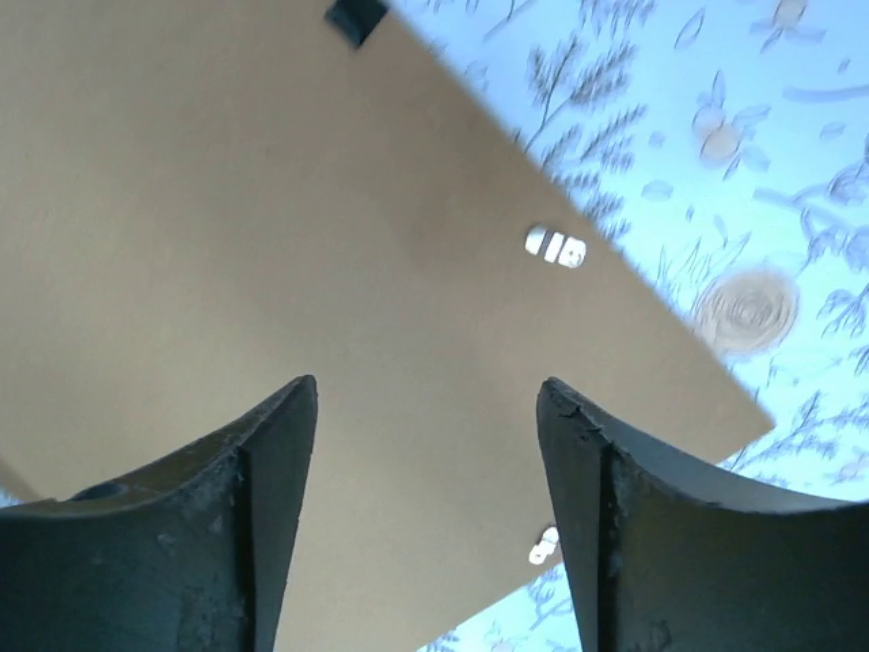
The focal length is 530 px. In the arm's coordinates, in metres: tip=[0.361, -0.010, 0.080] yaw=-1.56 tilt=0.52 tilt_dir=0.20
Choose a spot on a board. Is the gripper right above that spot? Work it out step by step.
Board: pixel (272, 272)
Where the gripper would land: (443, 307)
Gap right in the image ≈ -0.070 m
Gap up in the image ≈ 0.014 m
Image right, in the arm's axes = (cos(yaw), sin(yaw)) = (cos(-1.56), sin(-1.56)) = (0.011, -1.000)
Image up, in the arm's axes = (-sin(yaw), cos(yaw)) = (1.000, 0.011)
Move = gap right × image right + gap up × image up = -0.070 × (0.011, -1.000) + 0.014 × (1.000, 0.011) = (0.013, 0.070) m
Target = tip + move = (0.361, -0.010) + (0.013, 0.070) = (0.374, 0.060) m
Distance to move = √(0.013² + 0.070²) = 0.071 m
Lined up (within 0.02 m)? 0.071 ≥ 0.02, so no
